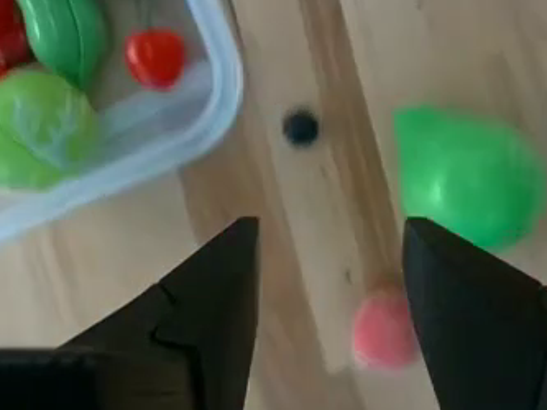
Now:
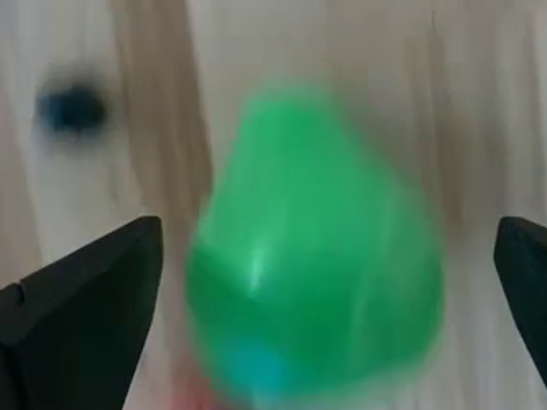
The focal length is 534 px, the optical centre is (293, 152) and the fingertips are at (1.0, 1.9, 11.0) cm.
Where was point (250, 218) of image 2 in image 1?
[425, 167]
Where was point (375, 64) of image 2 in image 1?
[467, 82]
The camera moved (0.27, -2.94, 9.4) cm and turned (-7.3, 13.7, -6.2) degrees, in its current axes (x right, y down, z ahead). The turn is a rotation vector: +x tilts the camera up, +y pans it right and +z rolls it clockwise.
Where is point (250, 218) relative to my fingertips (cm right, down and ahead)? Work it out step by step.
Match in image 1: (425, 167)
Lens distortion: small
Without the rotation = (425, 167) rotated by (7.3, -13.7, 6.2) degrees = (296, 106)
Disparity in y = 106 - 218 = -112 px
Pixels from centre = 106 - 152 = -46 px
Depth = (focal length * move down - pixels from centre * move ahead) / disparity = (534 * (-2.94) - (-46) * 9.4) / (-112) = (-1569.96 - (-432.4)) / (-112) = -1137.56 / (-112) = 10.2 cm
Right of the camera = (x - centre x) * depth / focal length = (250 - 293) * 10.2 / 534 = -0.8 cm
Down from the camera = (y - centre y) * depth / focal length = (218 - 152) * 10.2 / 534 = 1.3 cm
From the fingertips = (right, down, depth) - fingertips = (-0.8, 1.3, 10.2) - (1.0, 1.9, 11.0) = (-1.8, -0.6, -0.8) cm
Between the fingers? yes
